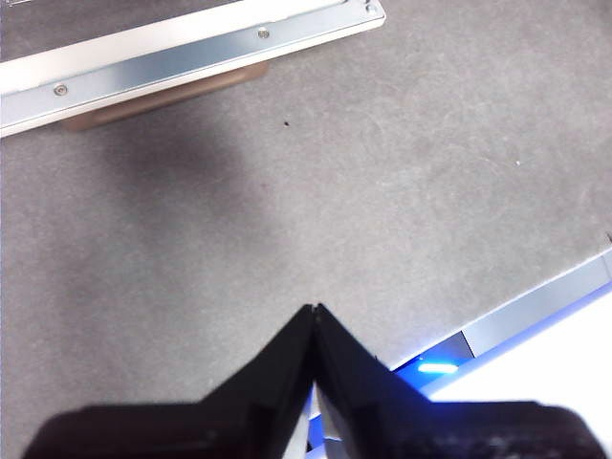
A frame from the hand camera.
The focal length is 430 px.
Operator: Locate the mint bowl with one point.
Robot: Can't see any mint bowl
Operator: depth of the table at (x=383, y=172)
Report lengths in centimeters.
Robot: 32.2
